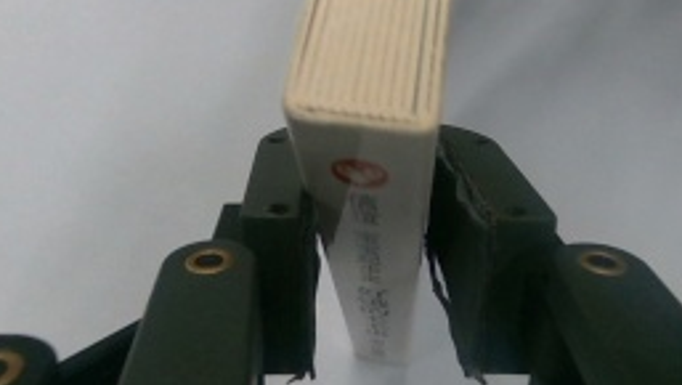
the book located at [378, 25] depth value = 0.070 meters
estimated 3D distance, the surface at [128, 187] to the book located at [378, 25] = 0.157 meters
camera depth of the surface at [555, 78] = 0.217 meters
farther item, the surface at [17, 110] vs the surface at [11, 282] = the surface at [17, 110]
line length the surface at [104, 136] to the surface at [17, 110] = 0.040 meters
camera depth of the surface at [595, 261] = 0.078 meters
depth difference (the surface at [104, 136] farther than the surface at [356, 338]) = 0.062 meters
